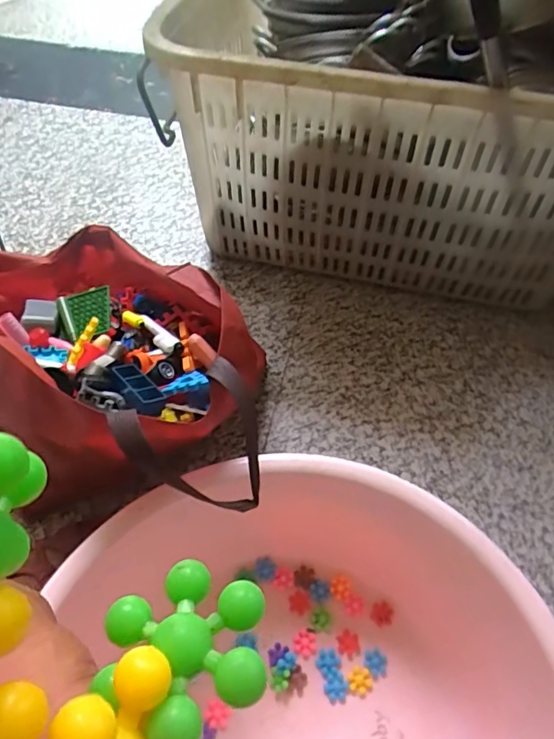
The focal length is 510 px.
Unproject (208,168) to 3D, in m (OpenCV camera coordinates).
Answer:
(-0.108, -0.319, 0.814)

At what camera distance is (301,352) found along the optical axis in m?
0.843

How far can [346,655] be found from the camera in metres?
0.576

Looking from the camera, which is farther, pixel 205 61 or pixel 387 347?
pixel 387 347

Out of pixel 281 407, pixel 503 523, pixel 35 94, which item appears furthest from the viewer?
pixel 35 94

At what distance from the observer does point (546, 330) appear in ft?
2.928

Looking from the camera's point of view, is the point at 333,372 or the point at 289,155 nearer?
the point at 289,155

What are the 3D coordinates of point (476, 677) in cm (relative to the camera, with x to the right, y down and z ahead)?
(21.5, 33.1, 55.2)

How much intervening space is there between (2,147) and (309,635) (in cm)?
124.2

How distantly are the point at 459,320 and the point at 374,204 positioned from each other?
0.897 ft

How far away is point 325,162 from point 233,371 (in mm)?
401

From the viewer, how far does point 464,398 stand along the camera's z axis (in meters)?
0.799

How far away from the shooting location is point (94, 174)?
113.8 centimetres

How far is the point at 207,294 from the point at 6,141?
100.0 centimetres

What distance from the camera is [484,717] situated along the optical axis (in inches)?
21.03

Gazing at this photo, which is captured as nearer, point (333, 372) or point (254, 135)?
point (254, 135)

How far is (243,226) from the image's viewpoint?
2.846ft

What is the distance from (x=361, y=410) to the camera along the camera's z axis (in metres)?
0.777

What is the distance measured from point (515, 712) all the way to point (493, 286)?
59.3 cm

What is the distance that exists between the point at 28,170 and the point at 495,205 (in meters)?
0.978

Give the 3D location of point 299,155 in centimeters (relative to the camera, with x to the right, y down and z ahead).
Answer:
(3.2, -30.1, 72.1)

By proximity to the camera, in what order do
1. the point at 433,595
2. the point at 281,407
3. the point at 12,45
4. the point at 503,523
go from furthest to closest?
the point at 12,45, the point at 281,407, the point at 503,523, the point at 433,595

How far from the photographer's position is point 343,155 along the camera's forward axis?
70.1 centimetres
